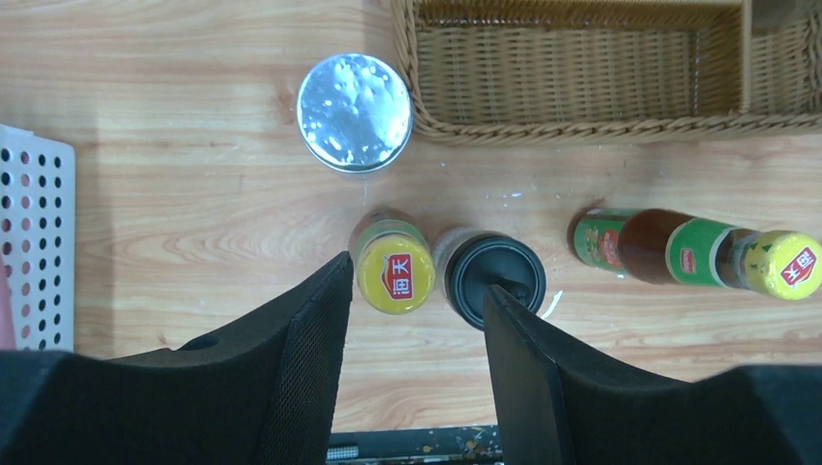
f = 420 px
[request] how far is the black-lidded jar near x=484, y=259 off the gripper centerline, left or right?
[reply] Right 4.0cm.
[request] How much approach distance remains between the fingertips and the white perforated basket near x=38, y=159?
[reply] 14.0cm.
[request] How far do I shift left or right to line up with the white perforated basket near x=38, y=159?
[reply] Left 26.8cm.
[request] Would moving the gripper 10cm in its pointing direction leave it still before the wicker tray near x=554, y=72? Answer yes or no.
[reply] Yes.
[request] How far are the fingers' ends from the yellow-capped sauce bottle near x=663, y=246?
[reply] 18.6cm.
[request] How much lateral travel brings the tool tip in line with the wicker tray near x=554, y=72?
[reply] Right 11.3cm.
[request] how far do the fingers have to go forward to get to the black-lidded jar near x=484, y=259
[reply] 7.4cm.
